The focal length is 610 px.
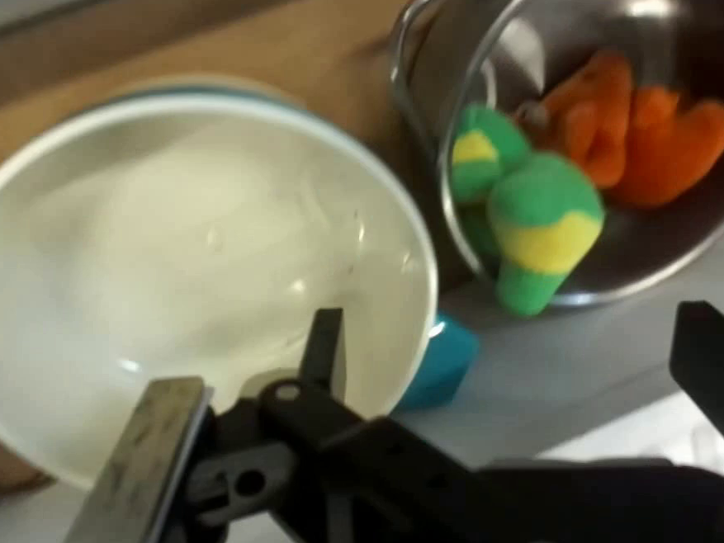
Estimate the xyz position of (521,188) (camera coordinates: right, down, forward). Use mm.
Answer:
(44, -23, 164)

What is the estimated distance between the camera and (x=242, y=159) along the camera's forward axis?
0.201 m

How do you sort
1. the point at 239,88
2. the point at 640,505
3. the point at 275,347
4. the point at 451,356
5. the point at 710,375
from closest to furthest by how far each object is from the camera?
the point at 640,505
the point at 710,375
the point at 239,88
the point at 451,356
the point at 275,347

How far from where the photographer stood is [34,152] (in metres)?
0.143

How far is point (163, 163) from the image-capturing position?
200 millimetres

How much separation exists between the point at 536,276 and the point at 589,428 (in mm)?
49

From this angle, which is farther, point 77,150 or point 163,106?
point 77,150

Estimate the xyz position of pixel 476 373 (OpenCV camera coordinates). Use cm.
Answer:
(4.1, 3.7, 21.5)

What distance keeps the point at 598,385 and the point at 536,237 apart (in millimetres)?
59

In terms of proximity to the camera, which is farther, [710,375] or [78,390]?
[78,390]

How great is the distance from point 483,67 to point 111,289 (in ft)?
0.484

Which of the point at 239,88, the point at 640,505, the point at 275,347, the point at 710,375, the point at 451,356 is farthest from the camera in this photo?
the point at 275,347

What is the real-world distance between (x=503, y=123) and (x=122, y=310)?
14.3 centimetres

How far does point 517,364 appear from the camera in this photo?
0.696 feet

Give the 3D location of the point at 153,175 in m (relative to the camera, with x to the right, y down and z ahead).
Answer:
(-0.067, -0.031, 0.202)

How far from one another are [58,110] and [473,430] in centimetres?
16.3

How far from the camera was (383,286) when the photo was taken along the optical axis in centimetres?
20.2

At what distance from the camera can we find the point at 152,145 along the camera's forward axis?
19.3 centimetres

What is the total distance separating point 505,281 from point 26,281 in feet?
0.466

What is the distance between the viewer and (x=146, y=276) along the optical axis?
0.706ft

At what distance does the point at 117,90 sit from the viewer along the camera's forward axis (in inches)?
7.56

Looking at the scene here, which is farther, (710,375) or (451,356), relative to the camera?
(451,356)

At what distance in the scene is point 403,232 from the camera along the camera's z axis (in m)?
0.174
